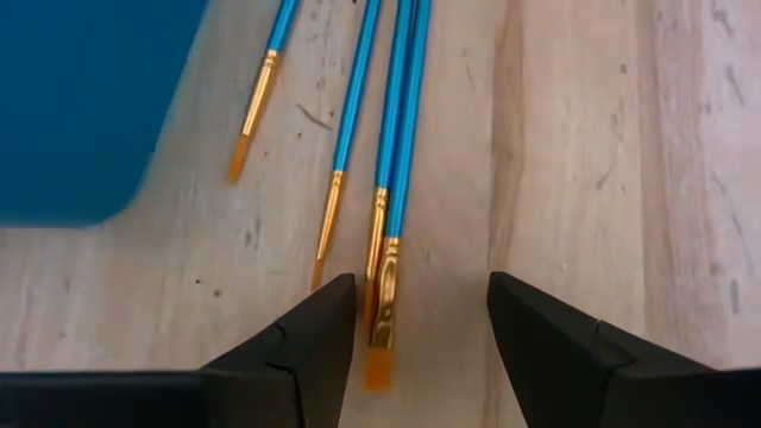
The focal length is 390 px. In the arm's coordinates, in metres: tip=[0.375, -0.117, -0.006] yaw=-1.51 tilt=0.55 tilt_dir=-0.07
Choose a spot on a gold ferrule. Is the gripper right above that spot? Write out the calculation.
Gold ferrule: pixel (382, 340)
Spot straight below the gripper: (418, 285)
Error right in the image ≈ -0.010 m
Error up in the image ≈ -0.015 m
Image right, in the arm's axes = (cos(yaw), sin(yaw)) = (cos(-1.51), sin(-1.51)) = (0.061, -0.998)
Image up, in the arm's axes = (-sin(yaw), cos(yaw)) = (0.998, 0.061)
Move = error right × image right + error up × image up = -0.010 × (0.061, -0.998) + (-0.015) × (0.998, 0.061) = (-0.016, 0.009) m
Goal = tip + move = (0.375, -0.117) + (-0.016, 0.009) = (0.359, -0.108) m
Distance to move = √((-0.016)² + 0.009²) = 0.018 m
Lined up (within 0.02 m)? 0.018 < 0.02, so yes
